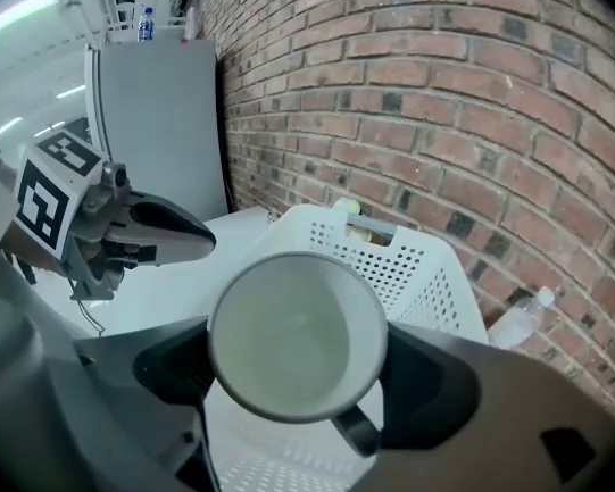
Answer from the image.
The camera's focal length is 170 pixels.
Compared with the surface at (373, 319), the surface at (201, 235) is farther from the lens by six centimetres.
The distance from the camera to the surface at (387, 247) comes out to twenty-seven centimetres.
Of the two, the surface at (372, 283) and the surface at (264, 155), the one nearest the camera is the surface at (372, 283).
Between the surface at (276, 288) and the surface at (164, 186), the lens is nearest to the surface at (276, 288).
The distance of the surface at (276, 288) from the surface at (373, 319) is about six centimetres.
